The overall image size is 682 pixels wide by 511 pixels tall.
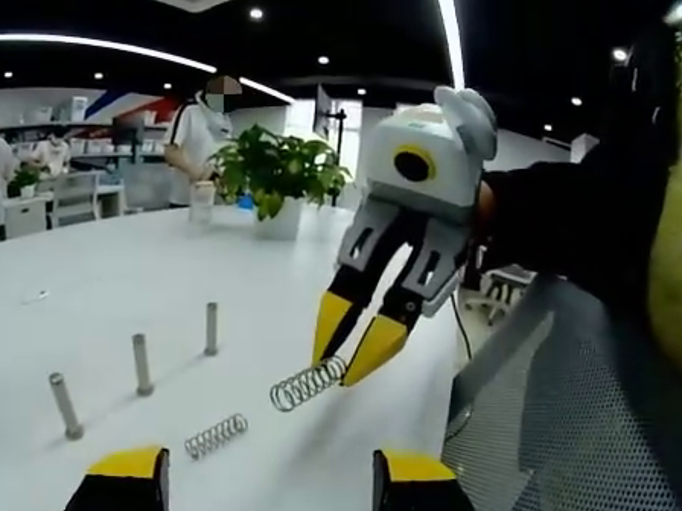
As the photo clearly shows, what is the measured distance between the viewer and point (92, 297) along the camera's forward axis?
0.379m

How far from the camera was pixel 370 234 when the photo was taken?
0.223 meters

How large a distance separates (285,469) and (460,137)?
0.247 meters

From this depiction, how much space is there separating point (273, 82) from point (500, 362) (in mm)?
5919

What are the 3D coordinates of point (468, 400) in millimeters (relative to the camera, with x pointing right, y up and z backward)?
(152, -156, -322)

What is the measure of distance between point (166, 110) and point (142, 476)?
645.9 centimetres

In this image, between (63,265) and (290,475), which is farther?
(63,265)

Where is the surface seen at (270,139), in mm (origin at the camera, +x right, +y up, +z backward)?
(-188, 338, -868)

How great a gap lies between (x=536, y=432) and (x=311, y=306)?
1.209 feet

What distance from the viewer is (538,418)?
19.8 centimetres

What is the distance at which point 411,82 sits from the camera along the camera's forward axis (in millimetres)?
4394

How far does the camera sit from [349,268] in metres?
0.211

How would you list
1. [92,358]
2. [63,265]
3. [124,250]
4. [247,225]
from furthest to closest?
[247,225] → [124,250] → [63,265] → [92,358]

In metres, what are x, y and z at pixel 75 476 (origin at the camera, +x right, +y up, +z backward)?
(-0.173, -0.145, -0.120)

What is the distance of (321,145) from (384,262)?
2.243 feet

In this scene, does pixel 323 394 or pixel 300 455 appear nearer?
pixel 300 455

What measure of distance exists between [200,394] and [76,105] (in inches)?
230.05

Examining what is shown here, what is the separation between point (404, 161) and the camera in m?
0.187

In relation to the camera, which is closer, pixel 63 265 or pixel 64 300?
pixel 64 300

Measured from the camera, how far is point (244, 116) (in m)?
5.866

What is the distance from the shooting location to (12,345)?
215mm

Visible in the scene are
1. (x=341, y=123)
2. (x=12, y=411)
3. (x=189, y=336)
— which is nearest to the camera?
(x=12, y=411)

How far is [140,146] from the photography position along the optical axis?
341.6cm
